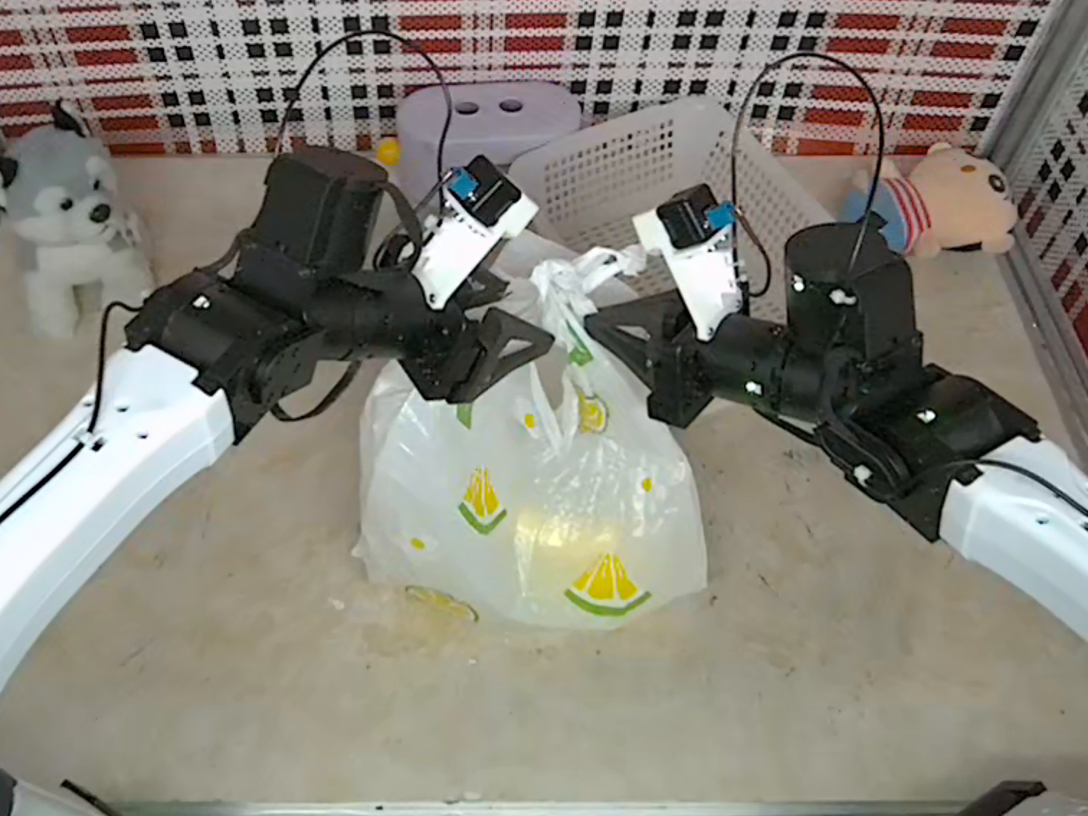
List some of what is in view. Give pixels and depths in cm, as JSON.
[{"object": "grey husky plush toy", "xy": [85, 246], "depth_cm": 100.9}]
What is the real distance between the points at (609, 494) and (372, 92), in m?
0.59
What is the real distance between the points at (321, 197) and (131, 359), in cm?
12.9
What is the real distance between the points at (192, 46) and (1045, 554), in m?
0.95
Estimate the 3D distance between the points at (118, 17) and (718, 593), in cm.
83.1
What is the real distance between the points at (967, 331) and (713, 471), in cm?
33.5
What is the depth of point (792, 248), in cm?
61.4
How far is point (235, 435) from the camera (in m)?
0.55
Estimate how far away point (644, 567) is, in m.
0.84
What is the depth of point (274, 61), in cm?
118.3
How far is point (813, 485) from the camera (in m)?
0.98
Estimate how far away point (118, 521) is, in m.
0.49
